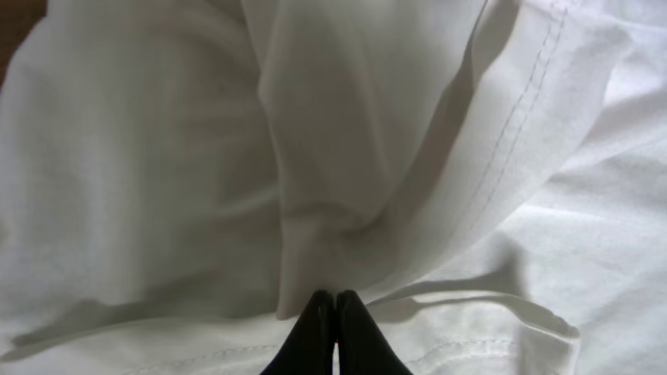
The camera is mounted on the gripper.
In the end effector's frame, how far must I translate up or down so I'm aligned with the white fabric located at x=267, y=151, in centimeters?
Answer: up by 3.6 centimeters
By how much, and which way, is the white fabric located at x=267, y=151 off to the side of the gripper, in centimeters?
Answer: left by 2.1 centimeters
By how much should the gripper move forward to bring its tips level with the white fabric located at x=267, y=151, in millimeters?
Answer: 30 millimeters
